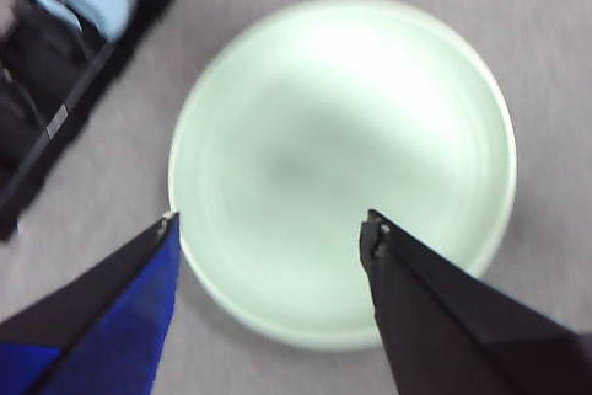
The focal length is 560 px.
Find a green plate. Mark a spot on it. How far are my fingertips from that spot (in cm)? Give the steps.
Where the fingertips would meet: at (271, 230), depth ≈ 13.3 cm
Green plate: at (349, 105), depth ≈ 35.0 cm
Forward = object depth - fingertip depth = 35.0 - 13.3 = 21.7 cm
Right of the fingertips ≈ 4.9 cm
Down from the fingertips ≈ -3.5 cm
Distance = sqrt(forward^2 + right^2 + down^2) = sqrt(21.7^2 + 4.9^2 + (-3.5)^2) = 22.5 cm
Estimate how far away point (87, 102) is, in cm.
41.4
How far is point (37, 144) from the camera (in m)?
0.405
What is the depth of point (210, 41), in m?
0.406
